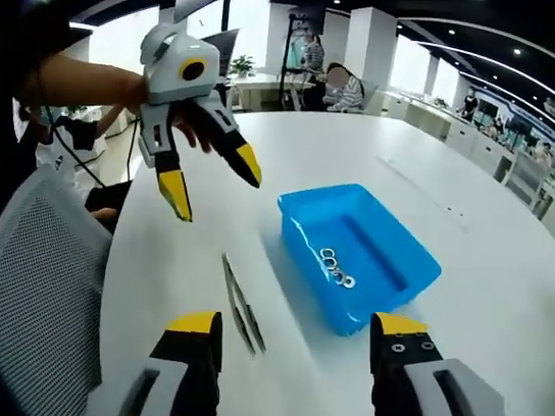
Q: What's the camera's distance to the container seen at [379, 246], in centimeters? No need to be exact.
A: approximately 25 centimeters
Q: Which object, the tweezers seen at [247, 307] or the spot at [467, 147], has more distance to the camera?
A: the spot at [467, 147]
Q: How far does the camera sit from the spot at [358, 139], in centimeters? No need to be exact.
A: approximately 61 centimeters
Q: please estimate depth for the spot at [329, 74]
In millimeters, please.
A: approximately 1943 millimeters
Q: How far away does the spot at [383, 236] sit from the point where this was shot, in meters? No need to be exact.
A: approximately 0.24 meters
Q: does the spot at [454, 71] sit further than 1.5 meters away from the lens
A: yes
